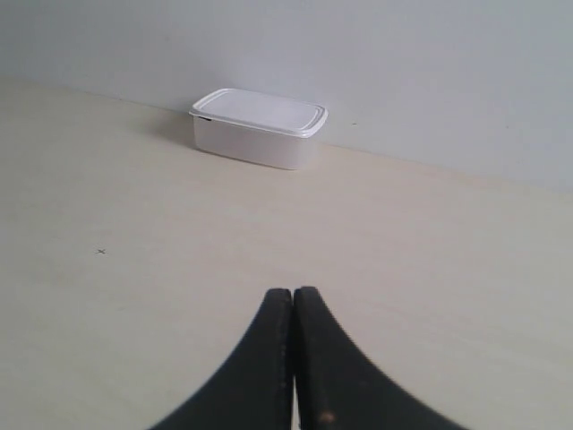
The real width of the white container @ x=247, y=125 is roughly 0.174 m.
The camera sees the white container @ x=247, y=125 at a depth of 0.607 m.
